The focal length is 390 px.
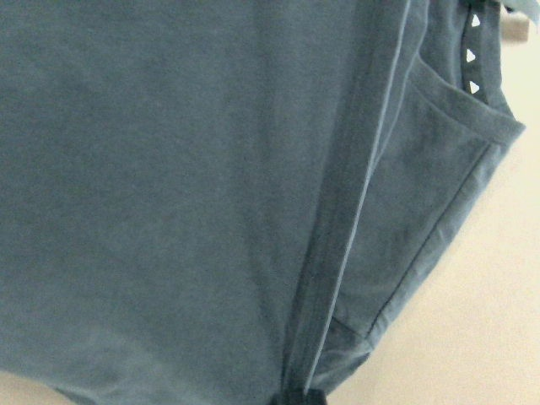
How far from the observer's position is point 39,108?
0.549 feet

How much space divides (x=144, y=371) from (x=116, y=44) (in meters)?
0.146

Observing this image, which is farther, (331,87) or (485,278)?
(485,278)

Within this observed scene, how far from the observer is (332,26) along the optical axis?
0.646ft

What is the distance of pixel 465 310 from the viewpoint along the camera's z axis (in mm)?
219

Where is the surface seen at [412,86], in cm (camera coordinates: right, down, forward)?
(7.7, -6.3, 21.4)

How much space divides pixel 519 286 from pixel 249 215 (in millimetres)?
167

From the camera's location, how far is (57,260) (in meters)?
0.163

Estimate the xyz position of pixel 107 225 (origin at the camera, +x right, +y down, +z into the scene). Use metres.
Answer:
(-0.072, 0.011, 0.171)

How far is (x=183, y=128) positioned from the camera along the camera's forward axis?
18.2 centimetres

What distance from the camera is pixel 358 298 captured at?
197 millimetres

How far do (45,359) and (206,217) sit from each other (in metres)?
0.088

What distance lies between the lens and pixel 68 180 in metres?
0.169

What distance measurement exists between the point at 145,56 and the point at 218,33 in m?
0.036

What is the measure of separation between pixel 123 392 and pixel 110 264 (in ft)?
0.185

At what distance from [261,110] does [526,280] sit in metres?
0.185

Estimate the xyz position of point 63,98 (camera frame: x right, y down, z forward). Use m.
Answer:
(-0.090, -0.045, 0.170)

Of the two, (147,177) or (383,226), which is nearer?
(147,177)

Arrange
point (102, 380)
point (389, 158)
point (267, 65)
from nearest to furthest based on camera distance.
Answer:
point (102, 380), point (267, 65), point (389, 158)

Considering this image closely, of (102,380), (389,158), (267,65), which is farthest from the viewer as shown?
(389,158)

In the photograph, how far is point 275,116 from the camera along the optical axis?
0.624 ft

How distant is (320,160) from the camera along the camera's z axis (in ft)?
0.633

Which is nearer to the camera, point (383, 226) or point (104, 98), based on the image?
point (104, 98)
